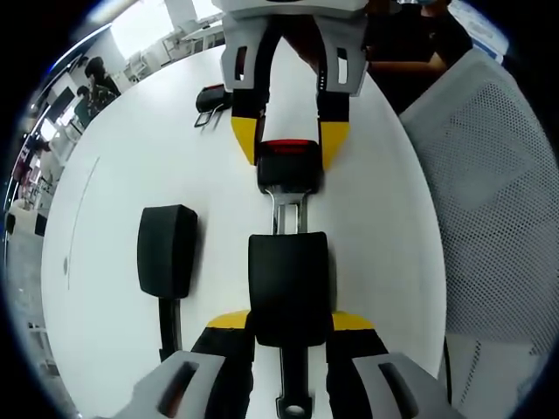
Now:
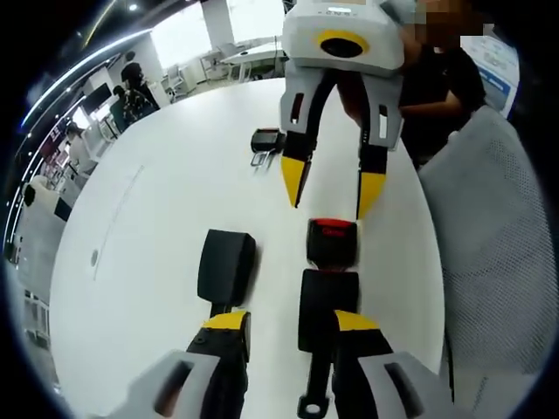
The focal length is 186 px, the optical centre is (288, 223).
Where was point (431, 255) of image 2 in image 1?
[424, 212]
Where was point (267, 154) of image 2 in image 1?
[214, 111]
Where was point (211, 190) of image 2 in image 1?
[156, 164]
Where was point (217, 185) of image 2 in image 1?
[162, 157]
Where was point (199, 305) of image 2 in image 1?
[151, 297]
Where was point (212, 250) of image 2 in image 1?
[147, 233]
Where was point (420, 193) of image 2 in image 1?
[403, 138]
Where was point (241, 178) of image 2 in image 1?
[186, 144]
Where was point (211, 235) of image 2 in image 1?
[146, 214]
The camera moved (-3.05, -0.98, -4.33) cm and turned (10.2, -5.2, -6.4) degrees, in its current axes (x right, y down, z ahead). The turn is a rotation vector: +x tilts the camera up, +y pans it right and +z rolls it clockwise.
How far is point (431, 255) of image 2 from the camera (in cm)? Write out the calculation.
Same point in image 1: (424, 212)
Lens distortion: too large to triangulate
Depth by eye ≈ 17.2 cm
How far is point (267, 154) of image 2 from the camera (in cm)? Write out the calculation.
Same point in image 1: (214, 111)
Lens distortion: too large to triangulate
Depth by eye ≈ 26.8 cm
